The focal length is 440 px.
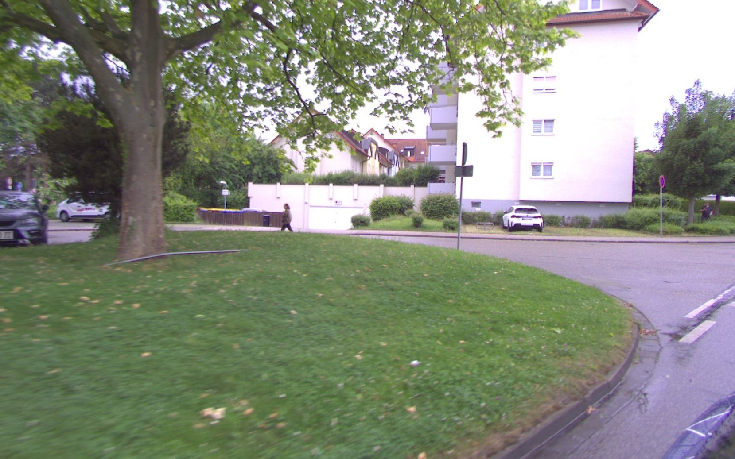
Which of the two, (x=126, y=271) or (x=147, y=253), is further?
(x=147, y=253)

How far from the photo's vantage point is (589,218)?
2867 centimetres

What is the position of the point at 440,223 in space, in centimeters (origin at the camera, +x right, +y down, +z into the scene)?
(423, -36, 2575)

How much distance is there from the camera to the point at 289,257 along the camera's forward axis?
23.7 feet

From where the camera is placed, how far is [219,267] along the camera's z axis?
628cm

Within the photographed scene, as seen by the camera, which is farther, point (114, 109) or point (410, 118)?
point (410, 118)

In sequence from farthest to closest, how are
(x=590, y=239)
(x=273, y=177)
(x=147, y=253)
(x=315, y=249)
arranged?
(x=273, y=177)
(x=590, y=239)
(x=315, y=249)
(x=147, y=253)

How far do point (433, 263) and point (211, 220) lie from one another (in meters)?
23.1

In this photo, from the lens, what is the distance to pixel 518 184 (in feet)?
100

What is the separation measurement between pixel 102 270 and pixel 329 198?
32.4 m

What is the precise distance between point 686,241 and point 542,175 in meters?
10.1

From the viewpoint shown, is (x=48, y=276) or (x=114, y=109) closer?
(x=48, y=276)

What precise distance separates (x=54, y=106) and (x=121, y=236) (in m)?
6.72

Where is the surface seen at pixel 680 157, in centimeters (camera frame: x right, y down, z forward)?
(1734, -384, 2509)

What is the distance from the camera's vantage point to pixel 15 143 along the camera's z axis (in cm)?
2273

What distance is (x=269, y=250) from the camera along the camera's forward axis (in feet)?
26.3

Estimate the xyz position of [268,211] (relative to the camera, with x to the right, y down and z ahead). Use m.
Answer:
(-7.78, -1.36, 34.13)

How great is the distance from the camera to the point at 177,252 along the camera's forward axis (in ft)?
23.6

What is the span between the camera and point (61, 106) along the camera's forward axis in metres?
11.2

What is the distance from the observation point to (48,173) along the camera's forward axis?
12.2m

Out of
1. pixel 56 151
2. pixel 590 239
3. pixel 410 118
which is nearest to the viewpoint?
pixel 410 118

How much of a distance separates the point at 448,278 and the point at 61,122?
1287 cm

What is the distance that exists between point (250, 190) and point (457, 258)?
34124 mm
